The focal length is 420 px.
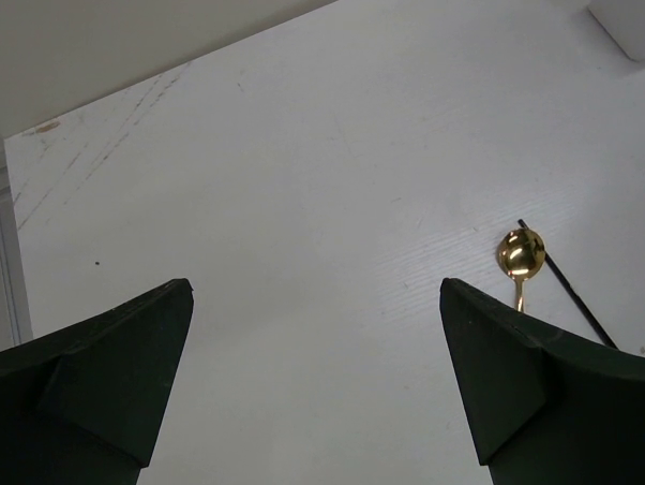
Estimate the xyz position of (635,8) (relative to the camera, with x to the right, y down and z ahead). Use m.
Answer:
(0.311, -0.232, 0.407)

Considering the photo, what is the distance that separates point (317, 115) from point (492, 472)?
1.370 ft

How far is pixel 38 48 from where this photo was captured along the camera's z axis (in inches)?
17.03

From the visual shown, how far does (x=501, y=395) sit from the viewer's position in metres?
0.097

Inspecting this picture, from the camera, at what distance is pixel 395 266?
405mm

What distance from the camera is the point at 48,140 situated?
1.661ft

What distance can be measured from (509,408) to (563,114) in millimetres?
432

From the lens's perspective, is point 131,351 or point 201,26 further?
point 201,26

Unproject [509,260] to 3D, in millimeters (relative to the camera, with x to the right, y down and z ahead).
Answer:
(172, 16, 382)

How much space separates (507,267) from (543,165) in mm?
117

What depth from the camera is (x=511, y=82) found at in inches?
17.71

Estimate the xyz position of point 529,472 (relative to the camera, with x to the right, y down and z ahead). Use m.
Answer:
(0.043, 0.047, 0.085)

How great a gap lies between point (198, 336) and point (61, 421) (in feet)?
1.118

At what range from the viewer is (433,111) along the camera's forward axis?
451mm

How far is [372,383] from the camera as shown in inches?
14.76

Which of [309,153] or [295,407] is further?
[309,153]

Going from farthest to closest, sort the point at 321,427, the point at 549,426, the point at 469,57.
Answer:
the point at 469,57, the point at 321,427, the point at 549,426

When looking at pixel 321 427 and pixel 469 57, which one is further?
pixel 469 57

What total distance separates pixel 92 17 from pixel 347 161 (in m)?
0.298

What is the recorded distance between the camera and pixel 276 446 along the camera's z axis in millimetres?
369

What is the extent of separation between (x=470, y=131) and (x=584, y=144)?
113 millimetres

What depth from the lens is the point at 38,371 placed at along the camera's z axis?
0.244 feet

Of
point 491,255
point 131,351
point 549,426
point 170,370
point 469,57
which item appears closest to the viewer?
point 549,426
